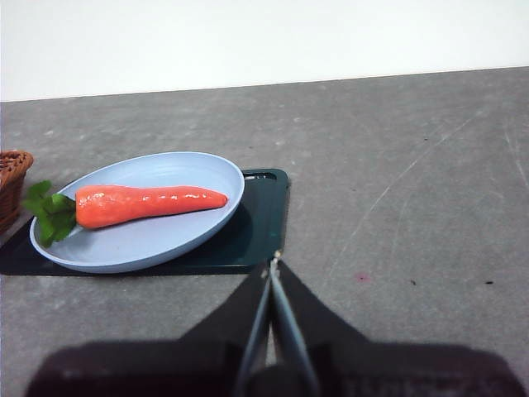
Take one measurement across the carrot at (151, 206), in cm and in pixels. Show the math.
Physical span ≈ 12.7 cm
Endpoints: (76, 206), (220, 206)
Span in pixels = 220 − 76 = 144 px
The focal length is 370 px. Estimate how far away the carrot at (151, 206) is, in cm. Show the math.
Depth = focal length × physical span / span in pixels = 370 × 12.7 / 144 = 32.6 cm
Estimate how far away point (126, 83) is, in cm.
74.8
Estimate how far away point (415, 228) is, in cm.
32.4
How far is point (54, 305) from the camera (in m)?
0.290
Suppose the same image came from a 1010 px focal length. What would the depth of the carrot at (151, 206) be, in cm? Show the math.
Depth = focal length × physical span / span in pixels = 1010 × 12.7 / 144 = 89.1 cm
